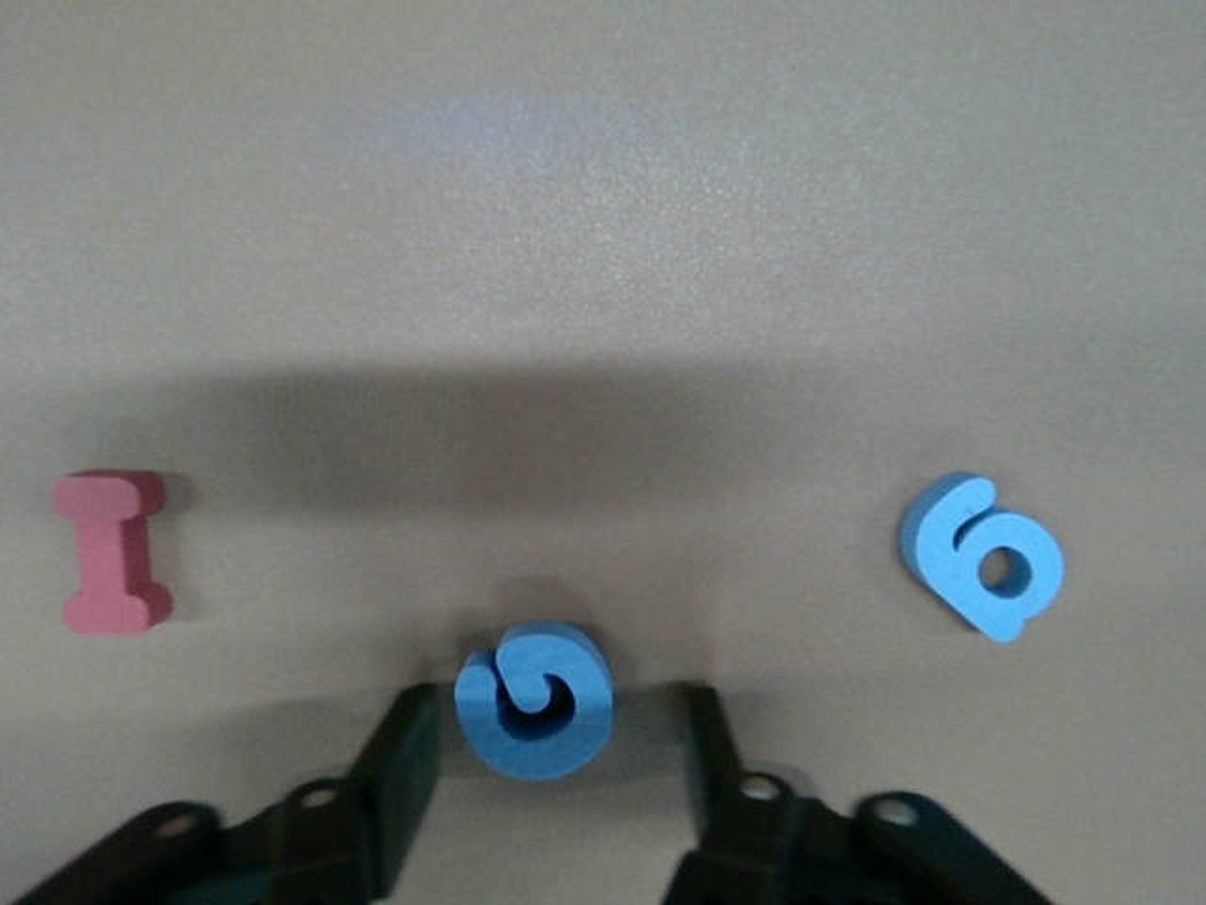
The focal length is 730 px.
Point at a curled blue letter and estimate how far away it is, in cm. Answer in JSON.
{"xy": [534, 698], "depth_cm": 14.8}
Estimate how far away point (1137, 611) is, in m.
0.156
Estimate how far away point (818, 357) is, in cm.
14.5
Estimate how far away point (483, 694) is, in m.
0.146
